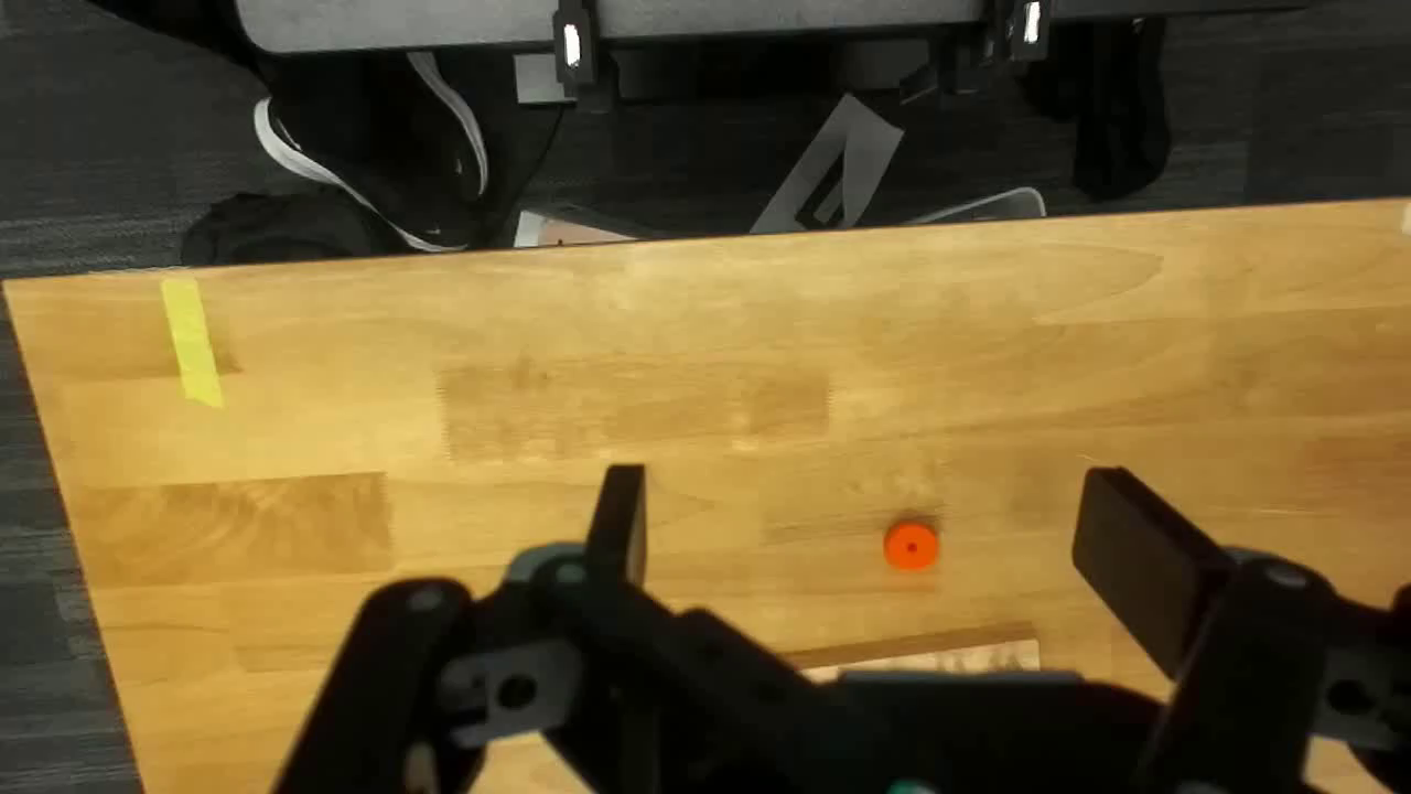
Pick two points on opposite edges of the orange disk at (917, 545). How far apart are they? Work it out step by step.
Physical size ~ 3.9 cm
Endpoints: (884, 545), (938, 545)
Size in pixels = 938 - 884 = 54 px
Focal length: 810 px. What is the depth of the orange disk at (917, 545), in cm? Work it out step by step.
Depth = focal length * physical size / size in pixels = 810 * 3.9 / 54 = 58.5 cm
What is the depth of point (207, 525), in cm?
59.4
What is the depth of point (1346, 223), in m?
0.540
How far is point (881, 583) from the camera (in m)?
0.601
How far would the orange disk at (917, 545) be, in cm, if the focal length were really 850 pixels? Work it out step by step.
Depth = focal length * physical size / size in pixels = 850 * 3.9 / 54 = 61.4 cm
